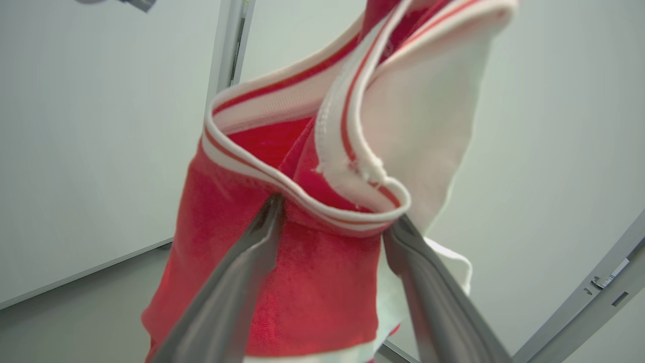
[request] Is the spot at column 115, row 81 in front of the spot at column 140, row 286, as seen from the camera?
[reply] Yes.
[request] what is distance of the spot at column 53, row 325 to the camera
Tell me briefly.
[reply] Around 52.9 centimetres.
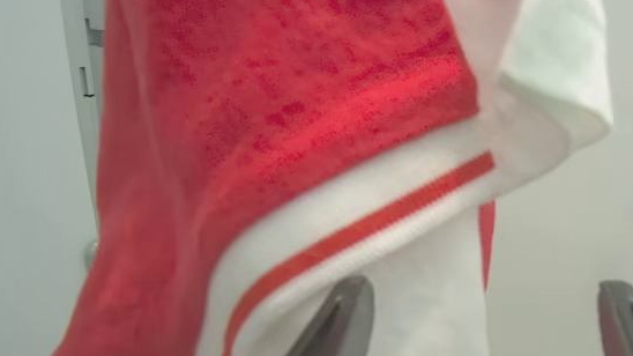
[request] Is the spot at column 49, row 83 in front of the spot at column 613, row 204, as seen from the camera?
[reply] No.
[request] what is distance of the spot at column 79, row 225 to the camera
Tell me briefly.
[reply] Around 82.0 centimetres.
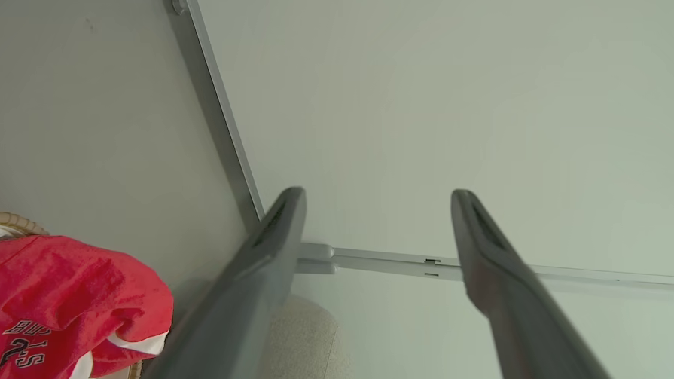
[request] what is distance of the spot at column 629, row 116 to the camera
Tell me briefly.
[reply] Around 55.9 centimetres.
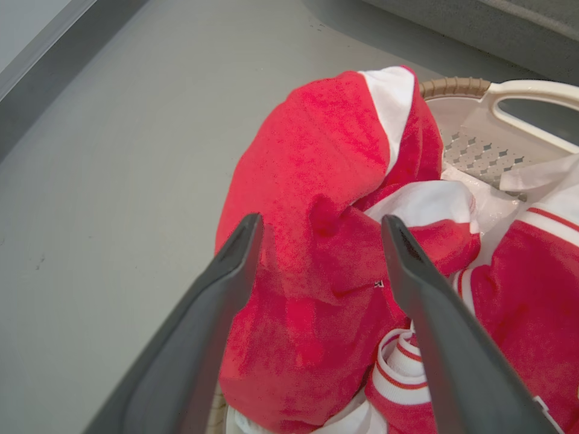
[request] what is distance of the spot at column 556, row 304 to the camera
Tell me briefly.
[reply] Around 15.0 centimetres.
